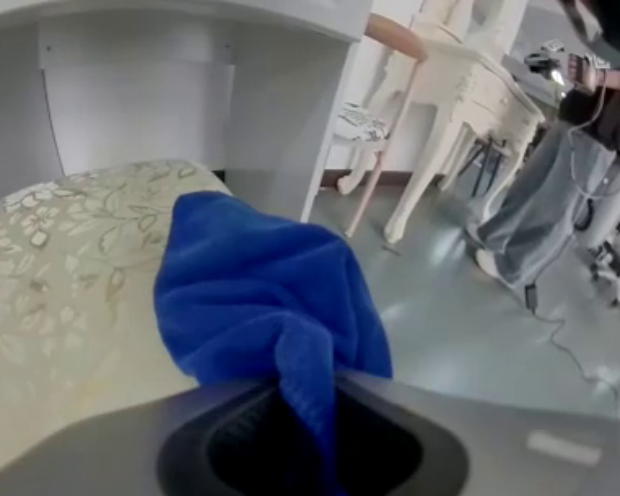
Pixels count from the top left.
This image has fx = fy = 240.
farther-by the surface at (270, 93) vs the surface at (344, 91): 15.5 centimetres
range to the surface at (458, 337): 73.0 centimetres
depth at the surface at (178, 113): 66.3 centimetres
the surface at (407, 254) camera depth: 98.3 centimetres
